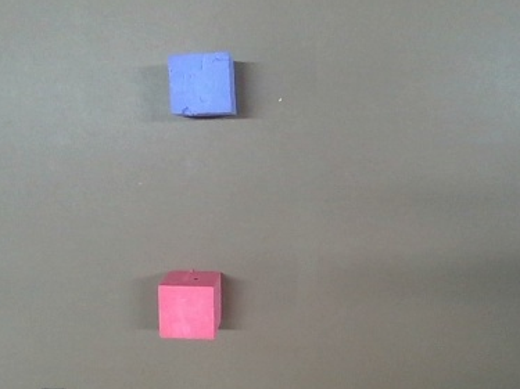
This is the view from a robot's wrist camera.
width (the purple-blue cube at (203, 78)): 6.4 cm.
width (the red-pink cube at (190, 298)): 6.6 cm.
